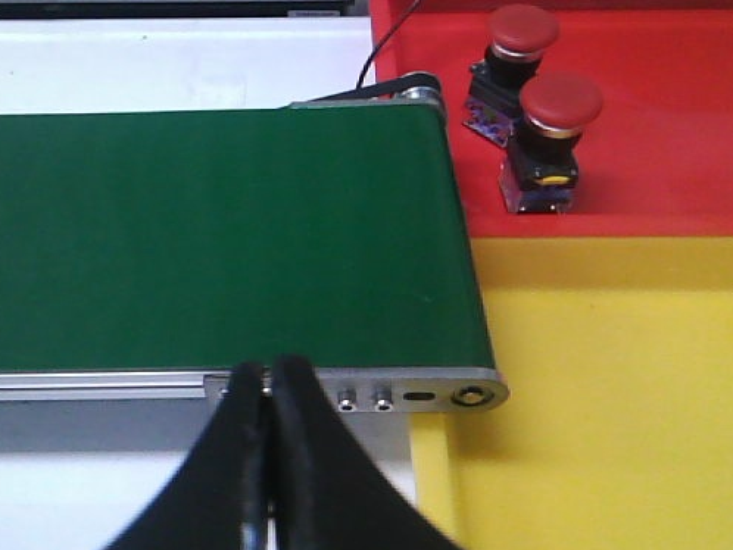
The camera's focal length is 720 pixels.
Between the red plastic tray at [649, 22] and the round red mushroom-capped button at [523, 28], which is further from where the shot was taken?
red plastic tray
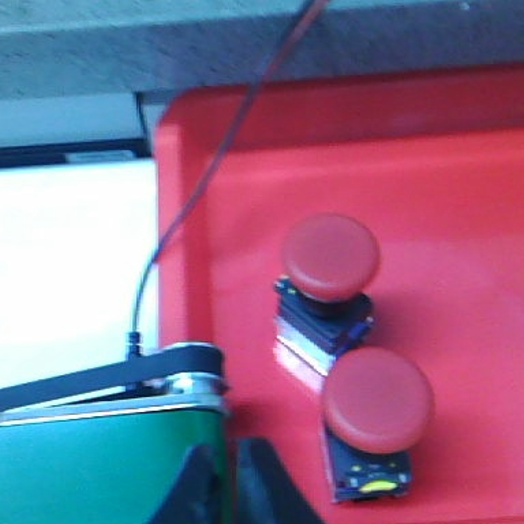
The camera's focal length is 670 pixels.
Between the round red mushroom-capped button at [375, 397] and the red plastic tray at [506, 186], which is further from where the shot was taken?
red plastic tray
